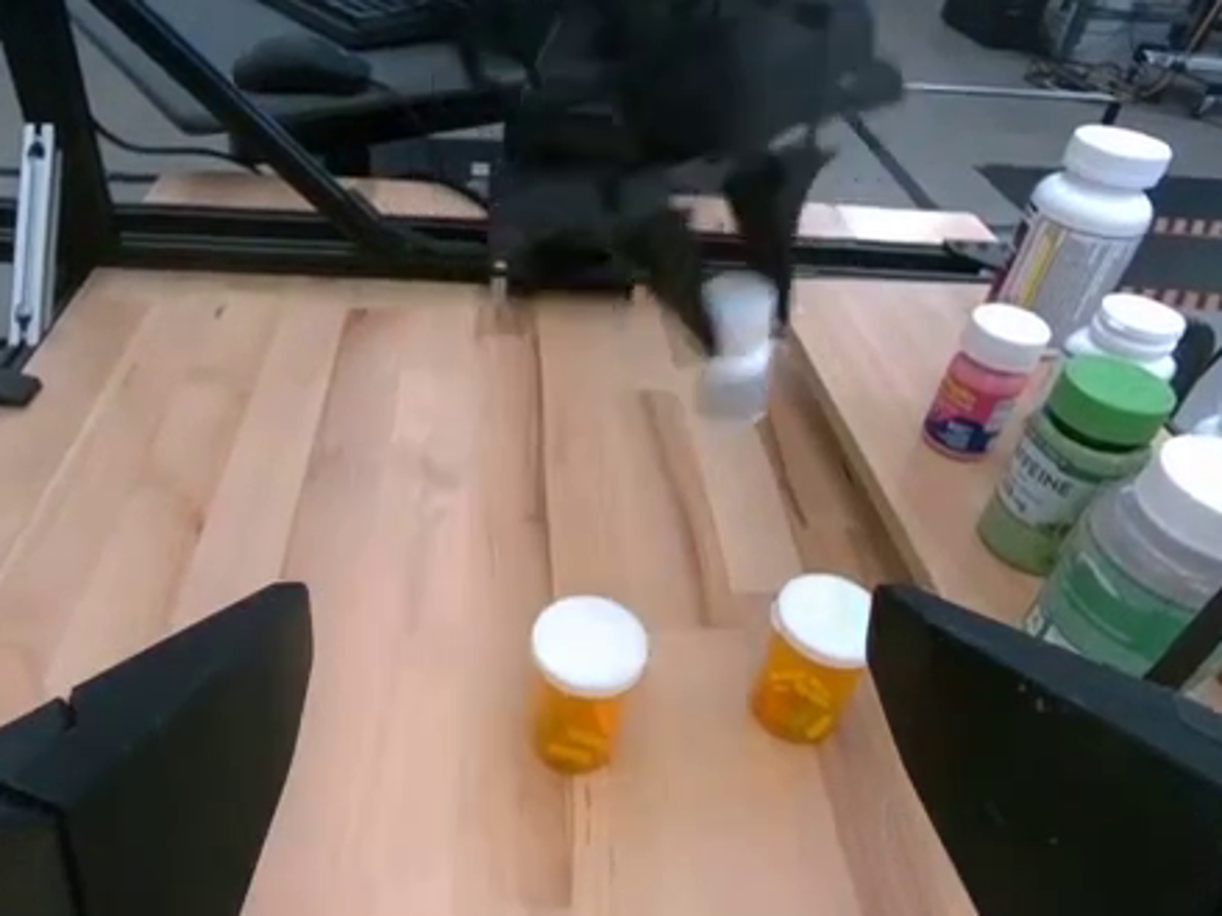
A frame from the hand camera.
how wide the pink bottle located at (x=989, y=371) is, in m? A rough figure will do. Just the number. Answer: 0.04
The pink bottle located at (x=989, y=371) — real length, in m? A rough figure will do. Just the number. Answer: 0.08
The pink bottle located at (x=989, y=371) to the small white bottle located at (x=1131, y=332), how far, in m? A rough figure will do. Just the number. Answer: 0.07
